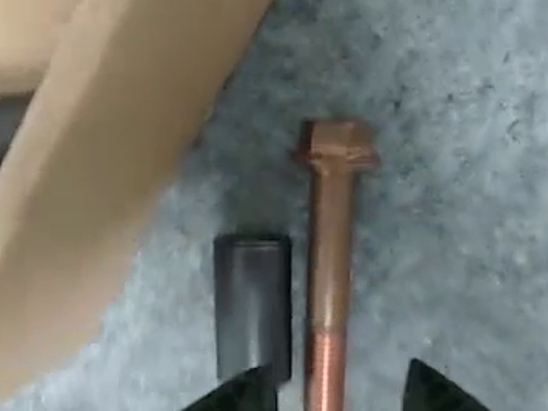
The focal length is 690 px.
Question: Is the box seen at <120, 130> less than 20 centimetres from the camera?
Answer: yes

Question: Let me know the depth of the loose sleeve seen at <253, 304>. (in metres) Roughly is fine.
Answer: roughly 0.15 metres

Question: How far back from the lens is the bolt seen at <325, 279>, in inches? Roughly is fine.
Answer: roughly 6 inches

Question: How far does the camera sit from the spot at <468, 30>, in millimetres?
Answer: roughly 154 millimetres

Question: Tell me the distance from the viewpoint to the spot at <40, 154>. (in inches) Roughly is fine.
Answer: roughly 4 inches

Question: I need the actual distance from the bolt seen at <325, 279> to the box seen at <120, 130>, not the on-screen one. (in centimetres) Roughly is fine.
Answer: roughly 6 centimetres

